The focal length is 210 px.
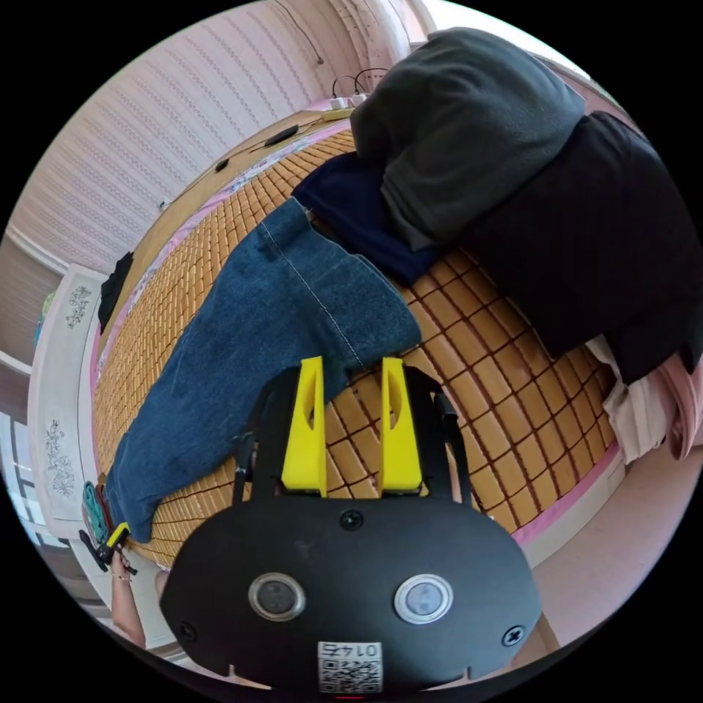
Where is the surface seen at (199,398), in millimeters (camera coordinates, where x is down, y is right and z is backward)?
(59, -225, -248)

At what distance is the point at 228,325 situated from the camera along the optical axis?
0.809 ft

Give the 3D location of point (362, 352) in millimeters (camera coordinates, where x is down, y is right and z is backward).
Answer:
(-6, 8, -194)

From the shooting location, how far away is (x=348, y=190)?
0.711 ft

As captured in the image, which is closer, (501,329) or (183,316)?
(501,329)

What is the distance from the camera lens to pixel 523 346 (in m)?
0.163

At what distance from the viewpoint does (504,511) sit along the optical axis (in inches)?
5.21

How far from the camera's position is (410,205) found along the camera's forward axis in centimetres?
18.0

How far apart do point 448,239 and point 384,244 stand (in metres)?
0.068

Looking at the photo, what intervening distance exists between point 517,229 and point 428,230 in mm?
87

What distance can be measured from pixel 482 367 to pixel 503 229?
12.7cm

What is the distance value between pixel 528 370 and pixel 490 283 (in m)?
0.100

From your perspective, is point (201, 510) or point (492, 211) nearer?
point (492, 211)

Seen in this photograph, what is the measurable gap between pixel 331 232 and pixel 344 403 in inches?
9.00

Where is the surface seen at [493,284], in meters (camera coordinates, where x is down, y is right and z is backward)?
(-0.080, 0.151, -0.184)

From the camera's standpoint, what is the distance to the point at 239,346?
24.6 cm

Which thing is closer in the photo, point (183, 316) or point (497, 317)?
point (497, 317)

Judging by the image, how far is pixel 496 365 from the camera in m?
0.169

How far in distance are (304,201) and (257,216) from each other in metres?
0.178

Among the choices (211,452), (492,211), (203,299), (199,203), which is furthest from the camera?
(199,203)

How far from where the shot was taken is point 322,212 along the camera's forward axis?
9.43 inches

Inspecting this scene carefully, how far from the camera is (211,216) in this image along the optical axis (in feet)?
1.476

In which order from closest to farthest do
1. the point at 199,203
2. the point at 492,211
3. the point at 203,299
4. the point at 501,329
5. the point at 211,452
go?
1. the point at 492,211
2. the point at 501,329
3. the point at 211,452
4. the point at 203,299
5. the point at 199,203
